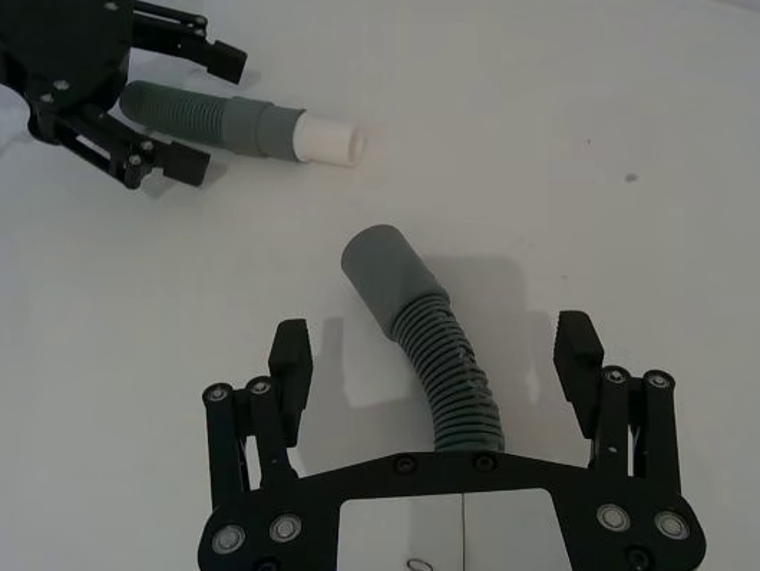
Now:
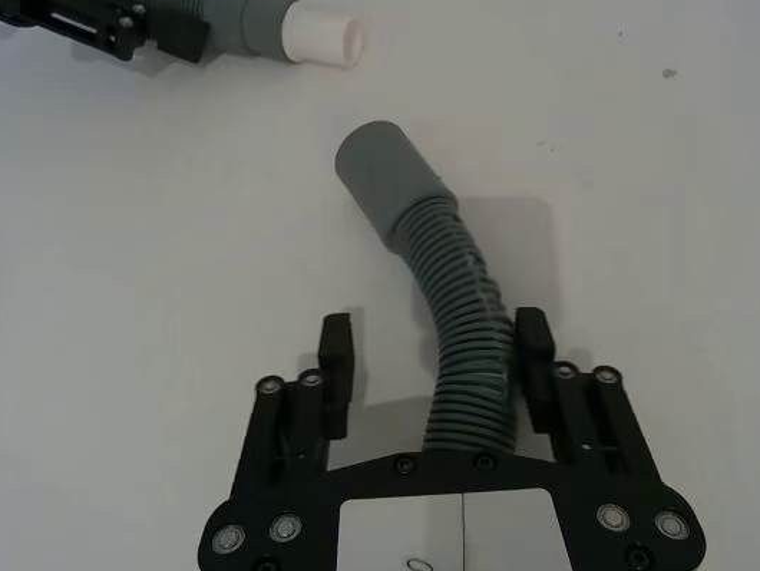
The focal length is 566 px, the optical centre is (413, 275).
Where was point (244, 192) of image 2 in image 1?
[259, 284]
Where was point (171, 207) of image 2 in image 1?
[191, 297]
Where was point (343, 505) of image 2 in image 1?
on the gripper
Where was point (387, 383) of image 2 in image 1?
hidden
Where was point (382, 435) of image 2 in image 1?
hidden
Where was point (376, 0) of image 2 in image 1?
[374, 107]
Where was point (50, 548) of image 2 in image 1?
out of view
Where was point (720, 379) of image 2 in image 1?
hidden
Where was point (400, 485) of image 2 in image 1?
on the gripper
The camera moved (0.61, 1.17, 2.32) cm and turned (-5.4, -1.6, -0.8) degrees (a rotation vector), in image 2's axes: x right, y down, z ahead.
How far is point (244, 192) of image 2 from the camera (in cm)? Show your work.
Match in image 1: (259, 284)
Lens distortion: small
With the camera's turn undone = (259, 284) rotated by (5.4, 1.6, 0.8) degrees = (276, 229)
Parallax in y = 229 - 192 = 37 px
Pixels from centre = 229 - 275 = -46 px
Depth = (focal length × move down - pixels from centre × move ahead) / parallax = (566 × 1.17 - (-46) × 2.32) / 37 = (662.22 - (-106.72)) / 37 = 768.94 / 37 = 20.8 cm
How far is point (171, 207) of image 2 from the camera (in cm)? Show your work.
Match in image 1: (191, 297)
Lens distortion: small
With the camera's turn undone = (191, 297) rotated by (5.4, 1.6, 0.8) degrees = (209, 241)
Parallax in x = 209 - 171 = 38 px
Pixels from centre = 209 - 413 = -204 px
Depth = (focal length × move right - pixels from centre × move ahead) / parallax = (566 × 0.61 - (-204) × 2.32) / 38 = (345.26 - (-473.28)) / 38 = 818.54 / 38 = 21.5 cm
